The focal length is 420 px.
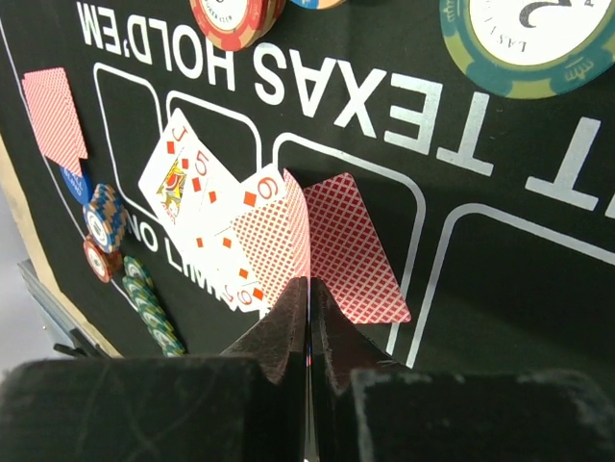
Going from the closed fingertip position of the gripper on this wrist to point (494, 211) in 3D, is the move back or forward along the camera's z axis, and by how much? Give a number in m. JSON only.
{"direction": "back", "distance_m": 0.026}

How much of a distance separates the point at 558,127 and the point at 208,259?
0.650 ft

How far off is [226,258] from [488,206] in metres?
0.153

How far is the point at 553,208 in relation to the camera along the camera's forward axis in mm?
111

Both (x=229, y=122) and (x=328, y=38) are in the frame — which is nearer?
(x=328, y=38)

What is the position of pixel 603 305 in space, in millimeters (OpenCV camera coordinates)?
(81, 20, 111)

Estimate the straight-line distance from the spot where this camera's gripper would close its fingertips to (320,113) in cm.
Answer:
7.1

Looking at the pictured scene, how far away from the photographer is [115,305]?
424 millimetres

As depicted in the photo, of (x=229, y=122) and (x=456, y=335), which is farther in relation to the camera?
(x=229, y=122)

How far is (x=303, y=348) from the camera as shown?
0.088 metres

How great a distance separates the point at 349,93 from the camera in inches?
5.51

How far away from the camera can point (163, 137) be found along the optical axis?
23.1 centimetres

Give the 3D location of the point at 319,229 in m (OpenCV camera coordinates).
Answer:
(0.005, -0.001, 0.169)

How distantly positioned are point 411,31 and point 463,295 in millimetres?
85

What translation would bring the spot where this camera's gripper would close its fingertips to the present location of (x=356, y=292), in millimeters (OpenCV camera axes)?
(20, -3, 22)

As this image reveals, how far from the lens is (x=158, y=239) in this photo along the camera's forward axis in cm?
29.1

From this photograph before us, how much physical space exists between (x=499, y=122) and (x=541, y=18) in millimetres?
34

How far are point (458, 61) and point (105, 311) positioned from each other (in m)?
0.466

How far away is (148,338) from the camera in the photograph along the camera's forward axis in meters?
0.393

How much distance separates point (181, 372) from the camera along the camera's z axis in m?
0.033

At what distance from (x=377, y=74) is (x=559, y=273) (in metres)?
0.080

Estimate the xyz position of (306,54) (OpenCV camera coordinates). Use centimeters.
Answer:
(0.0, -6.1, 14.6)

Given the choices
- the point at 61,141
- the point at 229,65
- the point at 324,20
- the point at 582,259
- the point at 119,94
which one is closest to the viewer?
the point at 582,259

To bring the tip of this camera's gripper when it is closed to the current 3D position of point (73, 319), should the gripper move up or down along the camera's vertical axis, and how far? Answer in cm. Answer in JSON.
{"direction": "down", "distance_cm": 9.9}

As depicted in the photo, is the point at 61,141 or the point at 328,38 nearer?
the point at 328,38

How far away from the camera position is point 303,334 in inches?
3.71

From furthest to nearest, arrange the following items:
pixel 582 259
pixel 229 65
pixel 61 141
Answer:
pixel 61 141
pixel 229 65
pixel 582 259
